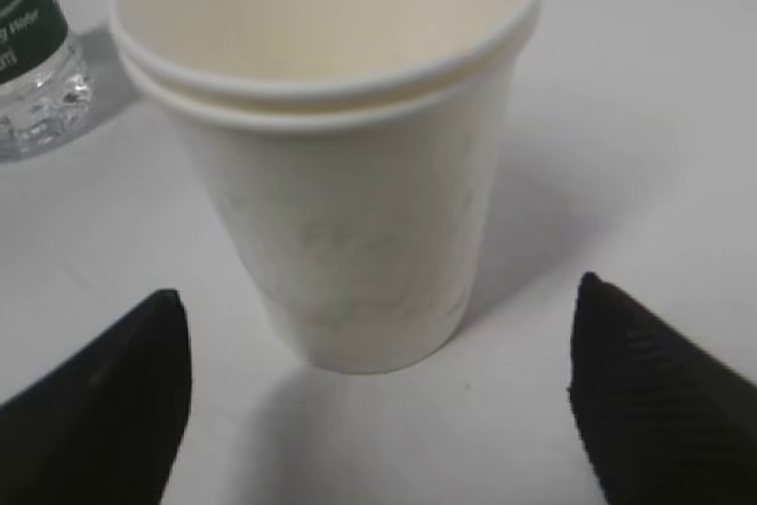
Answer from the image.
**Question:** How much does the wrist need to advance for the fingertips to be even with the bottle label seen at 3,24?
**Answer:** Estimated 79 millimetres.

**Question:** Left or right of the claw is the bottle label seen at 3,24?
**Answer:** Left.

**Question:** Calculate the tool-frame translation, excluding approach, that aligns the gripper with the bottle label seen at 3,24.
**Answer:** Go 94 millimetres left and 38 millimetres up.

